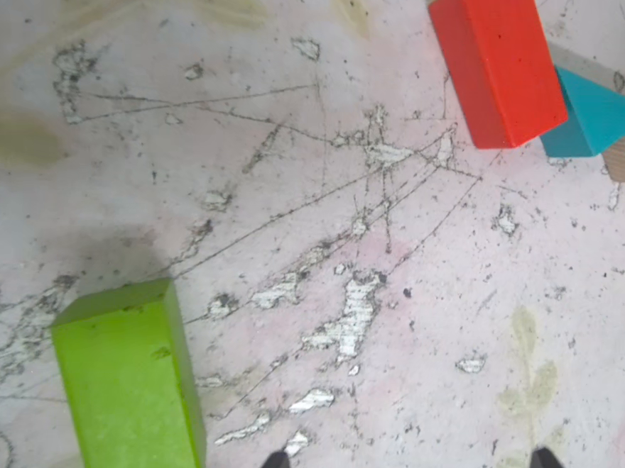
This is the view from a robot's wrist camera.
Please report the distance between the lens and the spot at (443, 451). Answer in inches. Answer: 8.5 inches
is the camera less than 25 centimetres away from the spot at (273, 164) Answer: yes
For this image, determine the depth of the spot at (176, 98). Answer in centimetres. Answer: 17.7 centimetres
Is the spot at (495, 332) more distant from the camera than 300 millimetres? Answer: no
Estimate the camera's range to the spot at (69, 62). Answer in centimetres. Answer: 17.1 centimetres
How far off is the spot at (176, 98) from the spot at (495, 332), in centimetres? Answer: 16.0 centimetres
